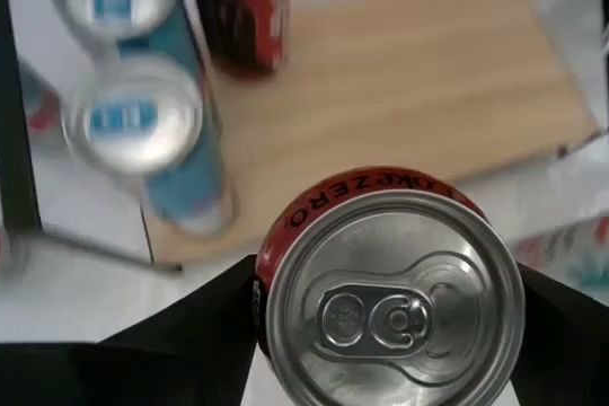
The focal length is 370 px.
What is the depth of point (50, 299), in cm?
27.9
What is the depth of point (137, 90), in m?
0.143
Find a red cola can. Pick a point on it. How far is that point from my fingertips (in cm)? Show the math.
Where the fingertips would meet: pixel (366, 270), depth ≈ 11.0 cm
Red cola can: pixel (245, 24), depth ≈ 23.4 cm
Forward = object depth − fingertip depth = 23.4 − 11.0 = 12.4 cm
Right of the fingertips ≈ -6.6 cm
Down from the fingertips ≈ -13.7 cm
Total distance = √(forward² + right² + down²) = √(12.4² + (-6.6)² + (-13.7)²) = 19.6 cm
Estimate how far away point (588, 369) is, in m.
0.063
